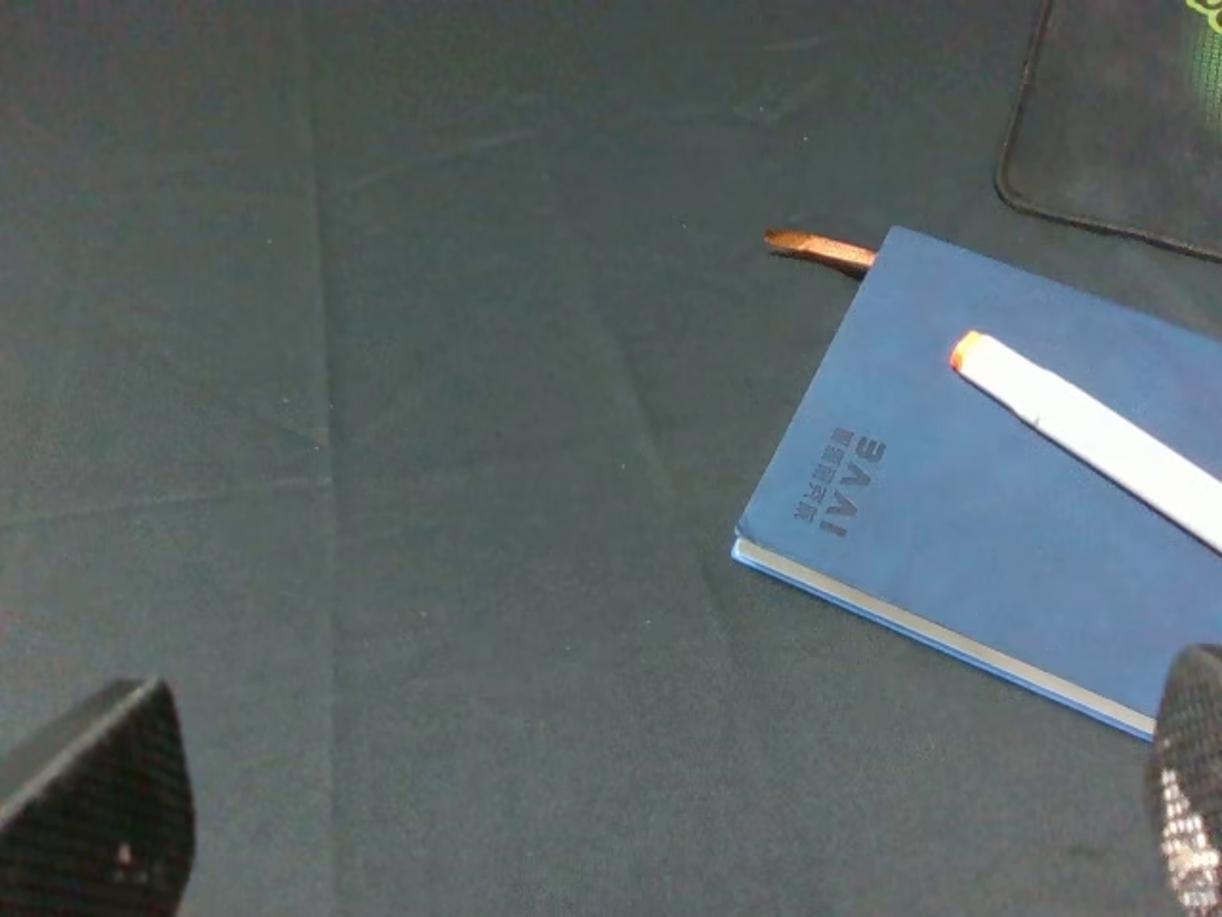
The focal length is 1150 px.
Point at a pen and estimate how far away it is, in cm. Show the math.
Pixel: (1054, 405)
Opposite edges: (1080, 460), (1113, 410)
Apparent size = √((1113 − 1080)² + (460 − 410)²) = 60 px
True size ≈ 1.9 cm
Distance = focal length × true size / apparent size = 1150 × 1.9 / 60 = 36.4 cm
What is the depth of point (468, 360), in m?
0.43
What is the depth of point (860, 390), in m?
0.41
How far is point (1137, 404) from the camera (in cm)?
40.4
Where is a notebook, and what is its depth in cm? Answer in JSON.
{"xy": [909, 505], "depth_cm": 38.2}
